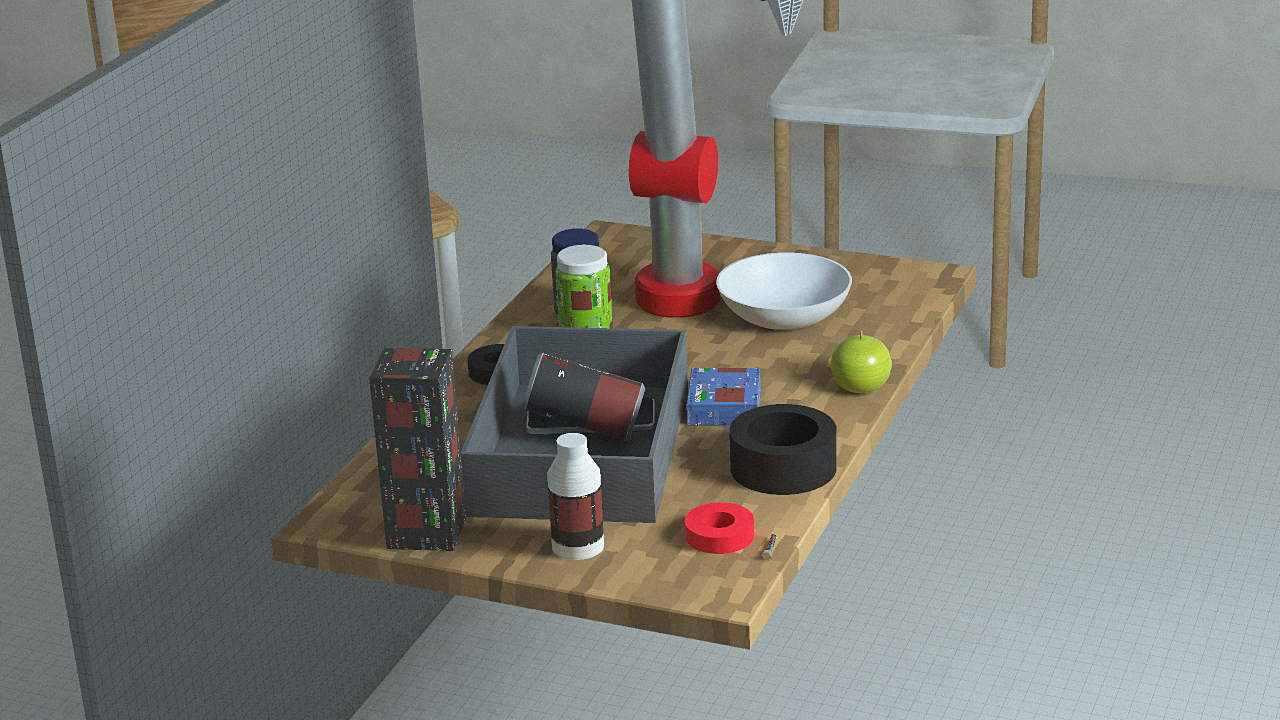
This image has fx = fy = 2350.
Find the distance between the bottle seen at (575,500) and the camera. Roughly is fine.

About 8 feet.

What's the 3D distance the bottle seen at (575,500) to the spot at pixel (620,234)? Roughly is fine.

About 3 feet.

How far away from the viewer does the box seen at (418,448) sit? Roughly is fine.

About 8 feet.

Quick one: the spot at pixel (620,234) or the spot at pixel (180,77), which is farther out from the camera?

The spot at pixel (620,234).

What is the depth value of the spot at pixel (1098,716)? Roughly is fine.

About 10 feet.

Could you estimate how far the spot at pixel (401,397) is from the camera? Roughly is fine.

About 8 feet.

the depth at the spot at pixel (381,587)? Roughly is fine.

About 11 feet.

